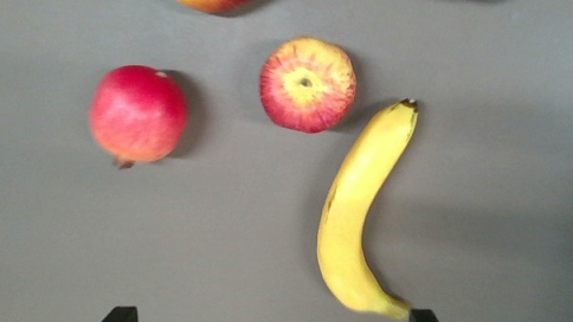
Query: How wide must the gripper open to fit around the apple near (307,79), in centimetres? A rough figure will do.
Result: 7 cm
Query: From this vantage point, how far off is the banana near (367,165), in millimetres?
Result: 363 mm
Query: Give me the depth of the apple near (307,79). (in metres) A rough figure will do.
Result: 0.33 m
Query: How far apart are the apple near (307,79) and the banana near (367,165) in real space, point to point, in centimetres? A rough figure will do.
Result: 8 cm
